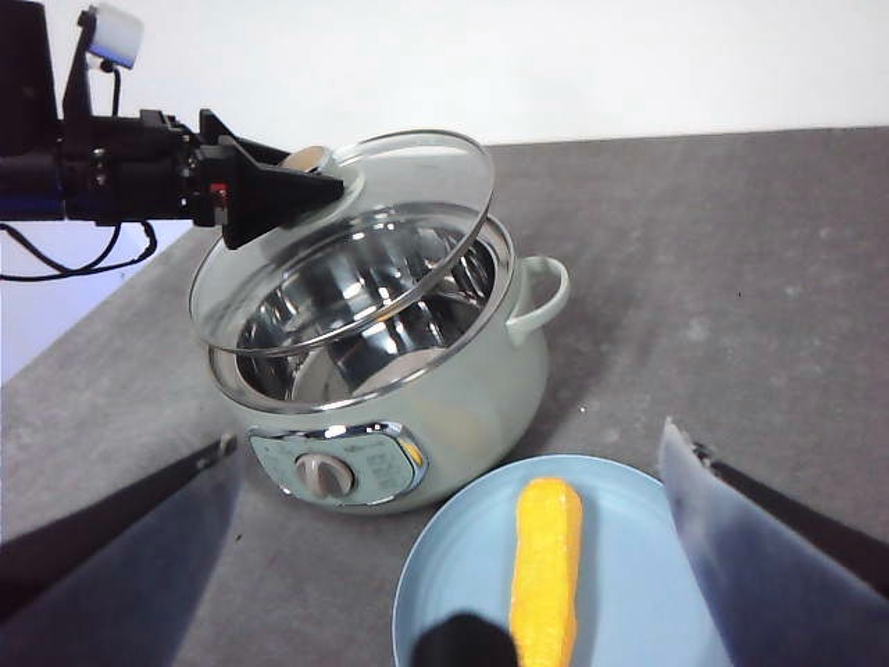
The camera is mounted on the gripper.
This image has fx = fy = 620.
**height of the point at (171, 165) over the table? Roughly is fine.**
263 millimetres.

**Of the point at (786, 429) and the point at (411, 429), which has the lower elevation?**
The point at (786, 429).

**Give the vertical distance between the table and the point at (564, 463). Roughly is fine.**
21 millimetres.

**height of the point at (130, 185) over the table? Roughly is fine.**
264 millimetres.

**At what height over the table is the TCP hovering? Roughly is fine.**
280 millimetres.

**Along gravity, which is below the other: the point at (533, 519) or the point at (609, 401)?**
The point at (609, 401).

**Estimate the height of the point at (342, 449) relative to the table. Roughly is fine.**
103 millimetres.

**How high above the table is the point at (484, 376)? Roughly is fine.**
98 millimetres.

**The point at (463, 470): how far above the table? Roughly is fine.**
40 millimetres.

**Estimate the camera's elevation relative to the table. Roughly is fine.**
384 millimetres.

